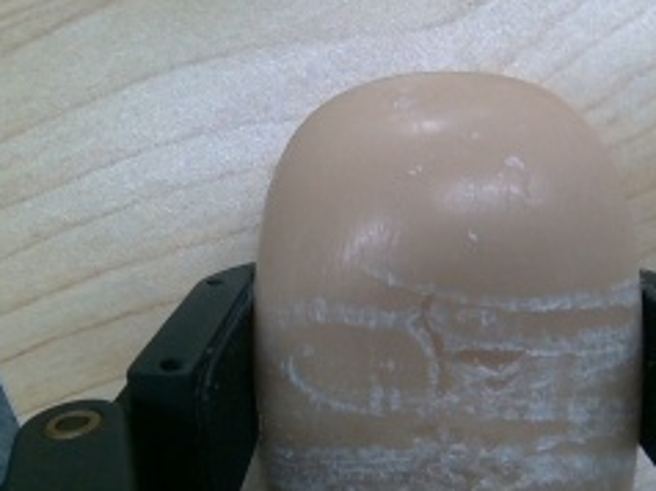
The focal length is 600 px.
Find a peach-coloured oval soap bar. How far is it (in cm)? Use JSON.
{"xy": [447, 285], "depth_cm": 6.8}
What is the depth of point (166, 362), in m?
0.067
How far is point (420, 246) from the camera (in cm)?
6.7
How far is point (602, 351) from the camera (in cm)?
7.1
